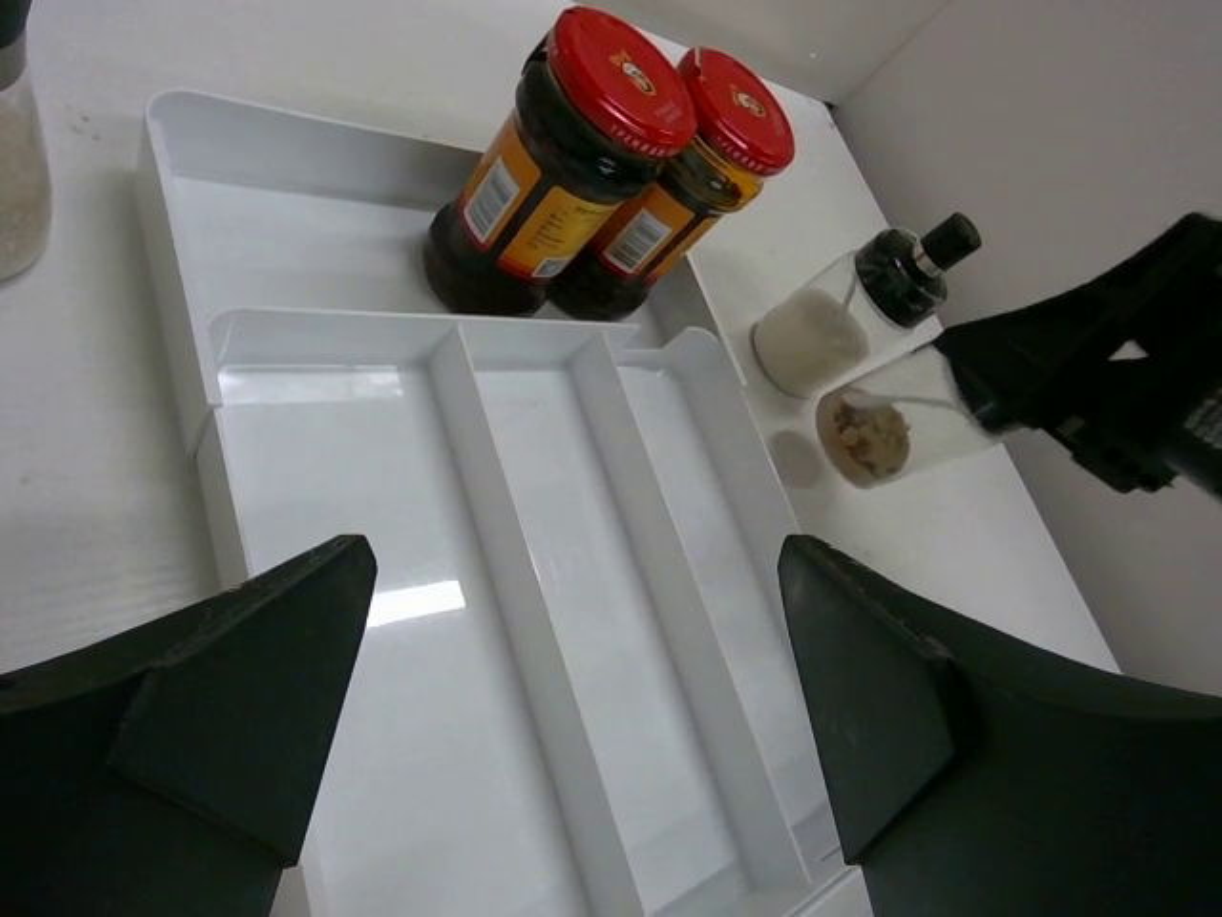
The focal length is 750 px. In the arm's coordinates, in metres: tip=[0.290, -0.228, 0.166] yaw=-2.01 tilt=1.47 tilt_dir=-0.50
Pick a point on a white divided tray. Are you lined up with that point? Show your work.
White divided tray: at (575, 734)
Where the gripper would land if it went straight down: (336, 713)
Offset right in the image: about 0.083 m
Offset up in the image: about 0.000 m
Image right, in the arm's axes = (cos(yaw), sin(yaw)) = (cos(-2.01), sin(-2.01)) = (-0.425, -0.905)
Image up, in the arm's axes = (-sin(yaw), cos(yaw)) = (0.905, -0.425)
Move = offset right * image right + offset up * image up = 0.083 * (-0.425, -0.905) + 0.000 * (0.905, -0.425) = (-0.035, -0.075) m
Goal = tip + move = (0.290, -0.228) + (-0.035, -0.075) = (0.255, -0.303) m
Distance to move = sqrt((-0.035)^2 + (-0.075)^2) = 0.083 m
Lined up (within 0.02 m)? 0.083 >= 0.02, so no
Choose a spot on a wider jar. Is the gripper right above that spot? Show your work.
Wider jar: at (587, 138)
Where the gripper would land if it went straight down: (336, 713)
Offset right in the image: about 0.017 m
Offset up in the image: about 0.183 m
Image right, in the arm's axes = (cos(yaw), sin(yaw)) = (cos(-2.01), sin(-2.01)) = (-0.425, -0.905)
Image up, in the arm's axes = (-sin(yaw), cos(yaw)) = (0.905, -0.425)
Move = offset right * image right + offset up * image up = 0.017 * (-0.425, -0.905) + 0.183 * (0.905, -0.425) = (0.158, -0.093) m
Goal = tip + move = (0.290, -0.228) + (0.158, -0.093) = (0.448, -0.321) m
Distance to move = sqrt(0.158^2 + (-0.093)^2) = 0.183 m
Lined up (within 0.02 m)? 0.183 >= 0.02, so no
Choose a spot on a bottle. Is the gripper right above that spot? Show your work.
Bottle: at (884, 287)
Where the gripper would land if it went straight down: (336, 713)
Offset right in the image: about 0.238 m
Offset up in the image: about 0.257 m
Image right, in the arm's axes = (cos(yaw), sin(yaw)) = (cos(-2.01), sin(-2.01)) = (-0.425, -0.905)
Image up, in the arm's axes = (-sin(yaw), cos(yaw)) = (0.905, -0.425)
Move = offset right * image right + offset up * image up = 0.238 * (-0.425, -0.905) + 0.257 * (0.905, -0.425) = (0.131, -0.325) m
Goal = tip + move = (0.290, -0.228) + (0.131, -0.325) = (0.421, -0.553) m
Distance to move = sqrt(0.131^2 + (-0.325)^2) = 0.350 m
Lined up (within 0.02 m)? 0.350 >= 0.02, so no
